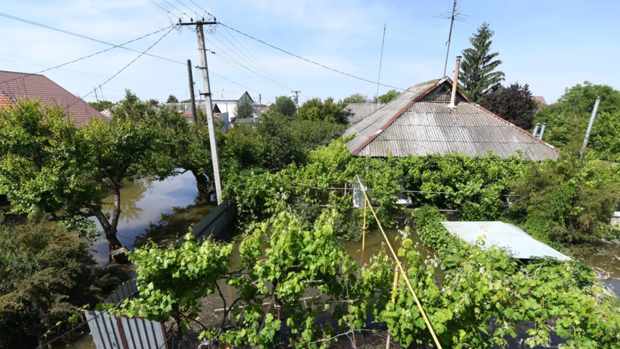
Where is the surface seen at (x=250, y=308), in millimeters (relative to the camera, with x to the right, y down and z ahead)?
(-871, 1973, 3867)

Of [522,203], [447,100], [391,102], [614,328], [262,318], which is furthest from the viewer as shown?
[391,102]

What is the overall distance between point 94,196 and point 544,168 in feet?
44.7

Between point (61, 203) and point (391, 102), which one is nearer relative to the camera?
point (61, 203)

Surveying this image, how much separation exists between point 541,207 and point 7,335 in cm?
1358

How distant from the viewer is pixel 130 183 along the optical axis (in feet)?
51.3

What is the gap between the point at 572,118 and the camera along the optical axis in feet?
67.0

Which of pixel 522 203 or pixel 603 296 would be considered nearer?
pixel 603 296

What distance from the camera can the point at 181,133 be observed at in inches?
419

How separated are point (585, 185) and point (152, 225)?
49.2ft

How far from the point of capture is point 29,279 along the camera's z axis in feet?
15.9

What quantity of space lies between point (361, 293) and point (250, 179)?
5.84m

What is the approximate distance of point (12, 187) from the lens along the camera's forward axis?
5801 mm

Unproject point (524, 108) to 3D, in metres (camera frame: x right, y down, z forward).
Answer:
(19.80, -6.09, 24.28)

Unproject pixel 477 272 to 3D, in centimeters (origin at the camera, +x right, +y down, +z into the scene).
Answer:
(240, 140, 375)

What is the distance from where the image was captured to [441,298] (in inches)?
145

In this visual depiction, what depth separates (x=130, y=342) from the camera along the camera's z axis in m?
4.35

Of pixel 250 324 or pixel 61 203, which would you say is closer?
pixel 250 324

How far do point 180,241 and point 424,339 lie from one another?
6179 millimetres

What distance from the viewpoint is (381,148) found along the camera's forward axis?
11375mm

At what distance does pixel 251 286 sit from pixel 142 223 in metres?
8.89

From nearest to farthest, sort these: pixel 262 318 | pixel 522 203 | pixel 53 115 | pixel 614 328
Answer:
pixel 614 328
pixel 262 318
pixel 53 115
pixel 522 203

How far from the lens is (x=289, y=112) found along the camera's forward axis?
3894cm
